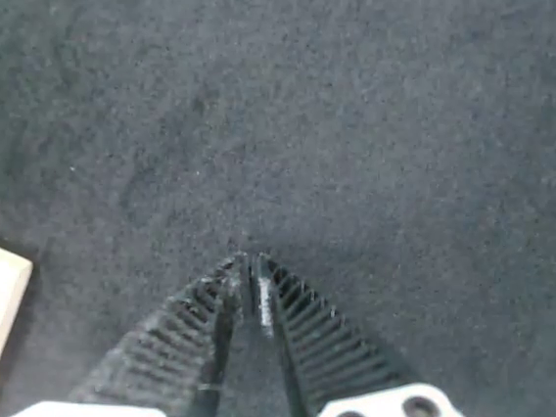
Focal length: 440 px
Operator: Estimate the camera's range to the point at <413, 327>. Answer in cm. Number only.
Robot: 13.5
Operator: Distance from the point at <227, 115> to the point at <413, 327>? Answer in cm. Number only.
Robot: 8.4
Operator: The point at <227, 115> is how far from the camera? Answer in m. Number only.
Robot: 0.123
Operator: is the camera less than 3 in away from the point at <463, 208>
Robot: no
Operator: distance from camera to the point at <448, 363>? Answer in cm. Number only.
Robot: 13.7
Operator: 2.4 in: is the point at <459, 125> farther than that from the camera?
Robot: yes
